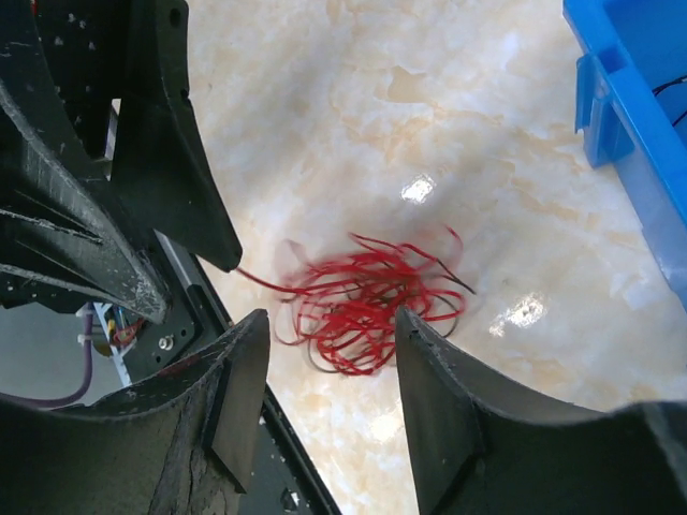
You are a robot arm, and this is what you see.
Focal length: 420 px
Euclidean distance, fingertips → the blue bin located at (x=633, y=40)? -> 0.180 metres.
